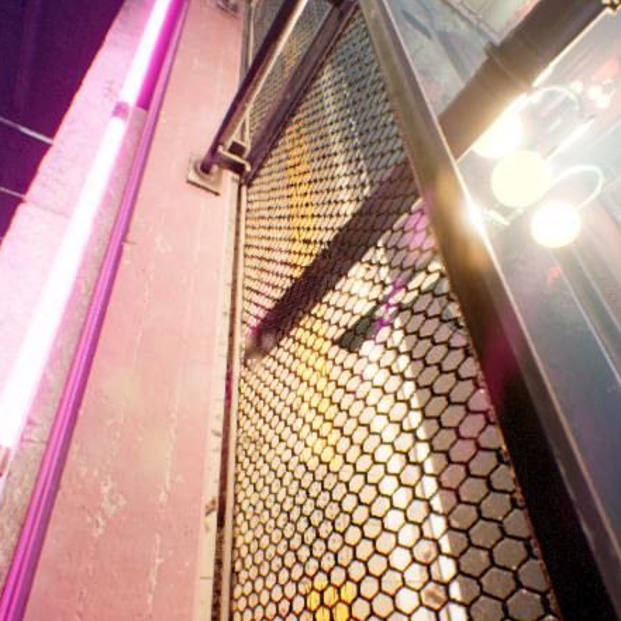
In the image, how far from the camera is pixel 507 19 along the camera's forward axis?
84.2 ft

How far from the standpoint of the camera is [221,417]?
2.94 m

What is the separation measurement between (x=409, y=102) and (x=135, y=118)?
142 inches

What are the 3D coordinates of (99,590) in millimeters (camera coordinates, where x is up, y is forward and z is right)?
(-797, 1276, -600)

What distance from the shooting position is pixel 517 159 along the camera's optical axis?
2.29m

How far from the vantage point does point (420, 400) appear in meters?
4.48

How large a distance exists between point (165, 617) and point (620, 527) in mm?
5780

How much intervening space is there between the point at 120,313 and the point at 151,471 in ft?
2.09

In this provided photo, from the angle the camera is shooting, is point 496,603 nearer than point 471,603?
No

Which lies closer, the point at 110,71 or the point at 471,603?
the point at 471,603

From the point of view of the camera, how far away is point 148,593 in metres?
1.34

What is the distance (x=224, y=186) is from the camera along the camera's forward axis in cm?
263

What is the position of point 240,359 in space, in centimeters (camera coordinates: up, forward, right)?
(-20, 181, -28)

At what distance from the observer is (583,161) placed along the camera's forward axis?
1611 centimetres

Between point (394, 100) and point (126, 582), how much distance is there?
160 centimetres

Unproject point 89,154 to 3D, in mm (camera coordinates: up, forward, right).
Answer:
(1124, 3266, -1593)

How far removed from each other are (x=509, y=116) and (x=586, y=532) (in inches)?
100

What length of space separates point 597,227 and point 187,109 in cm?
1310

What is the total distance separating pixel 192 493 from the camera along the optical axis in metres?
1.56

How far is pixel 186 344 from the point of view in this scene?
6.21 feet

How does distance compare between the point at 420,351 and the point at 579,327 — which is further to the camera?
the point at 579,327

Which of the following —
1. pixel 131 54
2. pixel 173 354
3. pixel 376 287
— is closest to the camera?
pixel 173 354

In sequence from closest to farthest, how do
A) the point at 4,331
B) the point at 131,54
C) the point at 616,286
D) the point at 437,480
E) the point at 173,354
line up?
the point at 437,480, the point at 173,354, the point at 4,331, the point at 131,54, the point at 616,286
